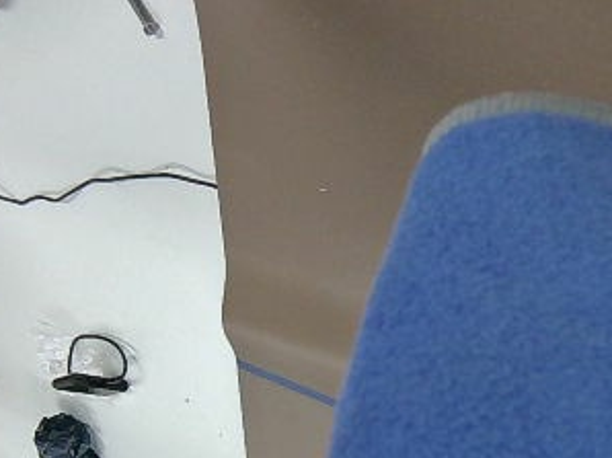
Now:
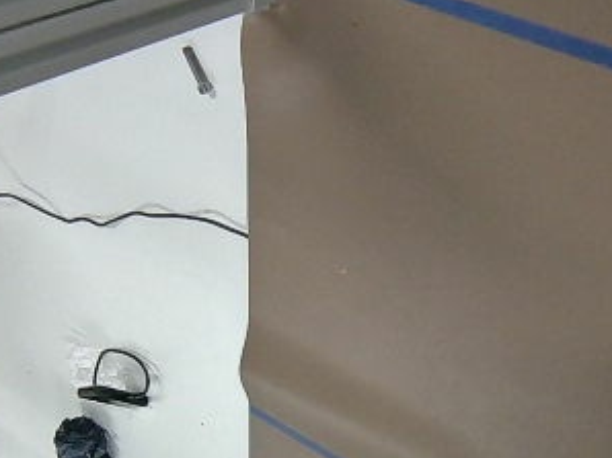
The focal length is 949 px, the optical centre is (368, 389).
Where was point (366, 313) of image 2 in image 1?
[352, 232]
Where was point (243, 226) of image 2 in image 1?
[208, 172]
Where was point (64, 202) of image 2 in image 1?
[16, 182]
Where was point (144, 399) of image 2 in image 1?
[124, 383]
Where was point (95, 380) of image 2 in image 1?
[70, 370]
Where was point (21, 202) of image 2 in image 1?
out of view
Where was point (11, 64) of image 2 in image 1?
out of view
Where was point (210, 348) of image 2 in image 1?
[187, 315]
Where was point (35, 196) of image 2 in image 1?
out of view
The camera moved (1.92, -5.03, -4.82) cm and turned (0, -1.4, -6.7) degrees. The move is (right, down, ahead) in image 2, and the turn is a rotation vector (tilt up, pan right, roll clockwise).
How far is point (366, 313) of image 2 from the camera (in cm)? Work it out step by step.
Match in image 1: (352, 232)
Lens distortion: small
With the camera's turn undone = (352, 232) rotated by (0, 1.4, 6.7) degrees = (394, 233)
Disparity in y = 233 - 313 = -80 px
Pixels from centre = 233 - 389 = -156 px
Depth = (focal length * move down - pixels from centre * move ahead) / disparity = (949 * (-5.03) - (-156) * (-4.82)) / (-80) = (-4773.47 - 751.92) / (-80) = -5525.39 / (-80) = 69.1 cm
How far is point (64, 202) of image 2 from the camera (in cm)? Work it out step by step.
Match in image 1: (16, 182)
Lens distortion: small
With the camera's turn undone = (16, 182) rotated by (0, 1.4, 6.7) degrees = (68, 146)
Disparity in y = 146 - 202 = -56 px
Pixels from centre = 146 - 389 = -243 px
Depth = (focal length * move down - pixels from centre * move ahead) / disparity = (949 * (-5.03) - (-243) * (-4.82)) / (-56) = (-4773.47 - 1171.26) / (-56) = -5944.73 / (-56) = 106.2 cm
